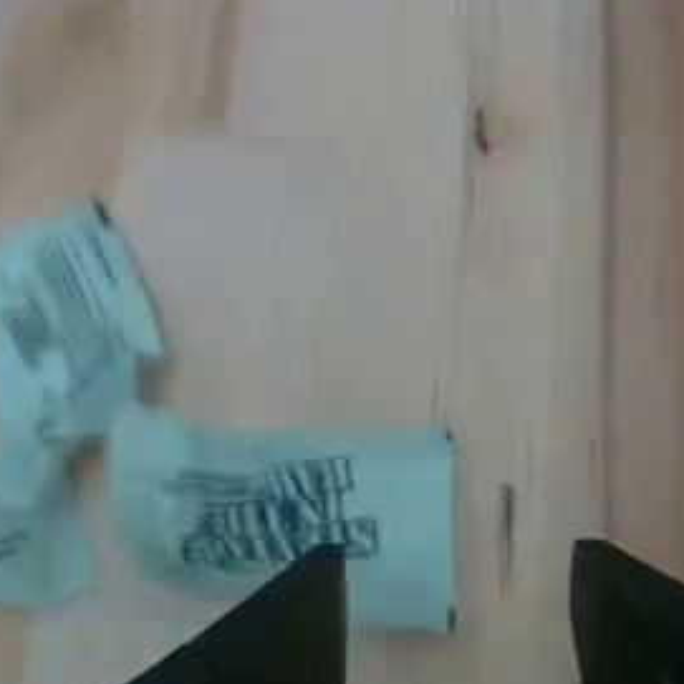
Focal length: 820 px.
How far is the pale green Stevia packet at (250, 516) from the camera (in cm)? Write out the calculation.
Physical size ≈ 5.8 cm
Endpoints: (115, 507), (453, 530)
Size in the image = √((453 − 115)² + (530 − 507)²) = 339 px
Distance = focal length × physical size ÷ size in the image = 820 × 5.8 ÷ 339 = 14.0 cm
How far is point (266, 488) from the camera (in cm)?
13.8
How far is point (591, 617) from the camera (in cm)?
9.6
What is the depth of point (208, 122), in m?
0.168
